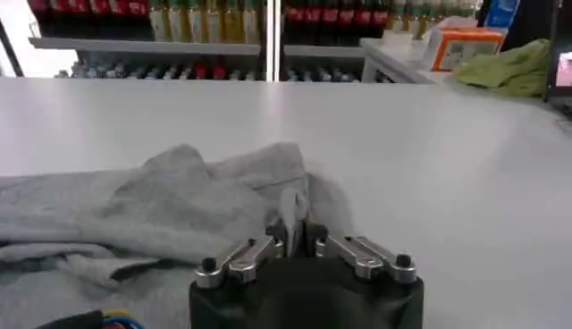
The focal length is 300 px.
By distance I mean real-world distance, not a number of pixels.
the spot at pixel (x=41, y=58) to the spot at pixel (x=527, y=236) dist: 2.382 m
nearer of the spot at pixel (x=527, y=236) and the spot at pixel (x=314, y=31): the spot at pixel (x=527, y=236)
estimated depth of the spot at pixel (x=41, y=58): 1.759 m
measured depth of the spot at pixel (x=324, y=130): 0.401 m
sensor-to-spot at pixel (x=179, y=248) distance: 0.200 m
distance camera to the spot at pixel (x=369, y=124): 0.423 m
the spot at pixel (x=313, y=184) observed depth: 0.293 m
